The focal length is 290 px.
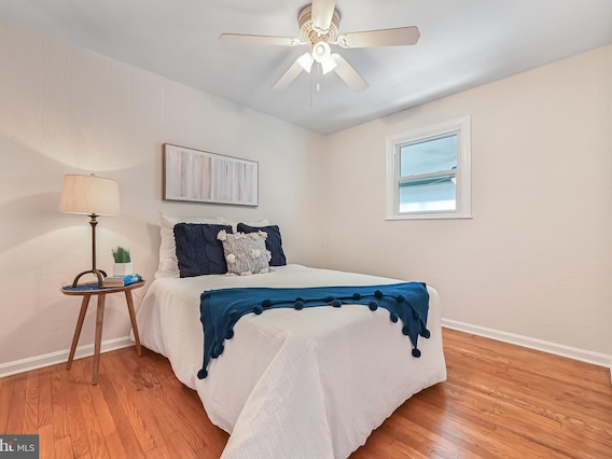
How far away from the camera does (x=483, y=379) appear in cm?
188

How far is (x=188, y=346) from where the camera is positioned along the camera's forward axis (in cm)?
172

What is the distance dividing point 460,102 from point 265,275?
2.53 metres

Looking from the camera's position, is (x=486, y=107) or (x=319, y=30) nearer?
(x=319, y=30)

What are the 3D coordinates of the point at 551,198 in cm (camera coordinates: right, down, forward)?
(201, -25, 235)

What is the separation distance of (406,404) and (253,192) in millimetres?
2459

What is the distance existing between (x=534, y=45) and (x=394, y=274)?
2361mm

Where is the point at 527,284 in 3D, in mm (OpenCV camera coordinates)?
(1891, 473, 2447)

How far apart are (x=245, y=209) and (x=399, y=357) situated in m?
2.27

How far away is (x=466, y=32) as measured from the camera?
6.61 feet

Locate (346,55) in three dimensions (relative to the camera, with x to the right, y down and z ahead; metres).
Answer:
(0.32, -1.39, 2.30)

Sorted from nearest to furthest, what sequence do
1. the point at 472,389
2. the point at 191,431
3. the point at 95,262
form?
the point at 191,431 < the point at 472,389 < the point at 95,262

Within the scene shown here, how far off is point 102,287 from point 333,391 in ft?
5.53

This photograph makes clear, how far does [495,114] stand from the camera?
2648 millimetres

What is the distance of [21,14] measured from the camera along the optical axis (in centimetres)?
191

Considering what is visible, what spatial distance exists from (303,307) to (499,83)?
9.00ft

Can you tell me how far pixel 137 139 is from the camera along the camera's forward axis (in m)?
2.53

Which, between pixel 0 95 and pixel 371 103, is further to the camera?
pixel 371 103

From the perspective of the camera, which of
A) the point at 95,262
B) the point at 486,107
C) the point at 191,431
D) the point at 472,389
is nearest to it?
the point at 191,431

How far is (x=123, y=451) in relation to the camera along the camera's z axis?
49.8 inches

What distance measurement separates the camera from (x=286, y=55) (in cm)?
231

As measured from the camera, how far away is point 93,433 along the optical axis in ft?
4.55

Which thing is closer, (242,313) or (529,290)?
(242,313)
